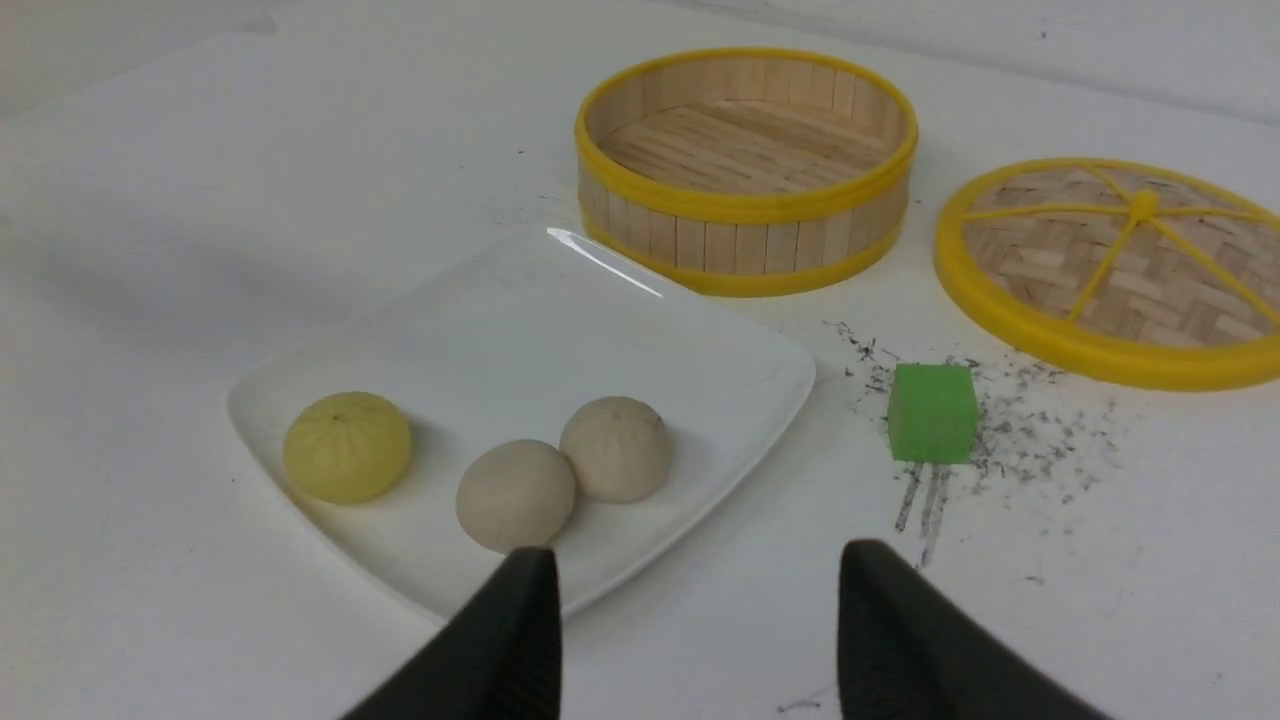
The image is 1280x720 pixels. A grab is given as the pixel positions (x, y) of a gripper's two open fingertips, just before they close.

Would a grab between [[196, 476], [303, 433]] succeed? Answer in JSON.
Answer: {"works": true}

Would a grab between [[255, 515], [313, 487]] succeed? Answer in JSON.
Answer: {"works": false, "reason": "blocked"}

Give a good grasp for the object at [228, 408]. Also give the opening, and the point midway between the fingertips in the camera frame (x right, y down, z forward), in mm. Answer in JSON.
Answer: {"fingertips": [[212, 480], [295, 444]], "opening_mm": 40, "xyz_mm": [-198, 42, 446]}

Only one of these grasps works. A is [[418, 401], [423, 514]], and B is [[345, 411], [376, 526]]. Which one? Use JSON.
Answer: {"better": "B", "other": "slips"}

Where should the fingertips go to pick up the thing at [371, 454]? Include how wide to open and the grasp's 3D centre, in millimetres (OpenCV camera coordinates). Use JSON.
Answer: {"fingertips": [[268, 494], [435, 436]], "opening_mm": 78, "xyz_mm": [-144, 42, 430]}

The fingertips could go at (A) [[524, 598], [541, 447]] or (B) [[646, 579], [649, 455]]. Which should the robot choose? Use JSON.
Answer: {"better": "A", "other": "finger_hits_object"}

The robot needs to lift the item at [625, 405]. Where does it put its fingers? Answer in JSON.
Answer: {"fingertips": [[551, 426], [651, 535]]}

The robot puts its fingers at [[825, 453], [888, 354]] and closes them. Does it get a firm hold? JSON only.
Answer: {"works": false, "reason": "slips"}

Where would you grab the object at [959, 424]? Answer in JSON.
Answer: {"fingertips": [[868, 423], [987, 430]]}

